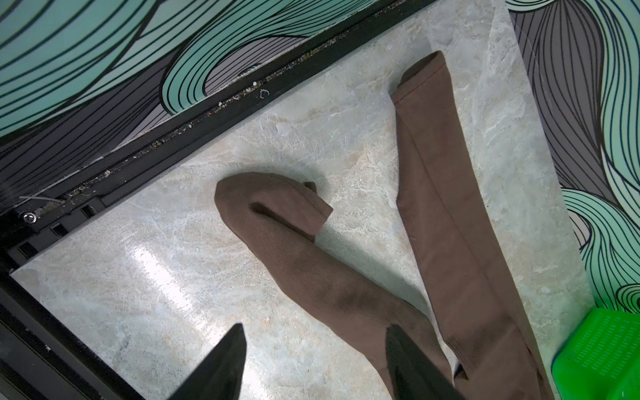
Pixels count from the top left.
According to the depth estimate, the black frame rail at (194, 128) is 28.2 cm from the camera.
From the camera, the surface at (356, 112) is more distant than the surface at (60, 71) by 15.5 cm.
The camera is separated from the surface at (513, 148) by 39.6 cm.
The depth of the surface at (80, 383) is 22.2 cm.
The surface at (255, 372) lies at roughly 27.7 cm from the camera.
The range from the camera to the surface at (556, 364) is 47.2 cm.
